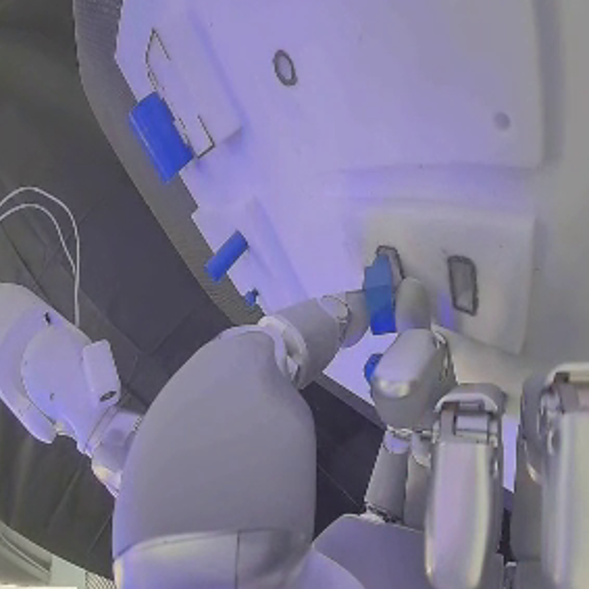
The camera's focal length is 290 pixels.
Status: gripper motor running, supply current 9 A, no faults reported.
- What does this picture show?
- A pale robotic hand holds a blue piece over a white board with outlined shapes, with other blue pieces nearby.
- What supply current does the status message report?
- 9 A
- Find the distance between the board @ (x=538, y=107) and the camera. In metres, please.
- 0.045 m
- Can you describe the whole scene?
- A robotic hand in the foreground pinches a blue piece near a dark-outlined slot on a white board. More blue pieces sit near the board's edge, along with other pale panels. On the left, another pale robotic part and a thin white cable appear against a dark background.
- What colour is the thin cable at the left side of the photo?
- White
